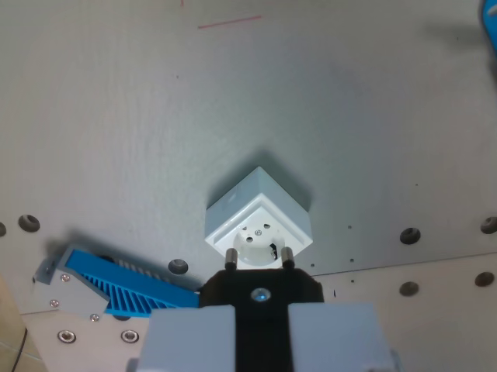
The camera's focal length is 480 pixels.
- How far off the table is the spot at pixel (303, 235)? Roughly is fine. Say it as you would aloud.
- Five centimetres
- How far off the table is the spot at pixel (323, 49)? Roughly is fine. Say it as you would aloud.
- Zero centimetres
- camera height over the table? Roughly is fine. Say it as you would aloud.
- Thirty-four centimetres
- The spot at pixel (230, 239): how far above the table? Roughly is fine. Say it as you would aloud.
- Five centimetres
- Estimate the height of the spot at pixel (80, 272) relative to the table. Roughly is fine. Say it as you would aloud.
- Three centimetres
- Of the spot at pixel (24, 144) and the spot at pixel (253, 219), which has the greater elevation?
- The spot at pixel (253, 219)
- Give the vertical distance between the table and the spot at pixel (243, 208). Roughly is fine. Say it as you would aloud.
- Four centimetres
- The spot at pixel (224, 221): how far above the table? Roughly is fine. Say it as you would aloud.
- Four centimetres
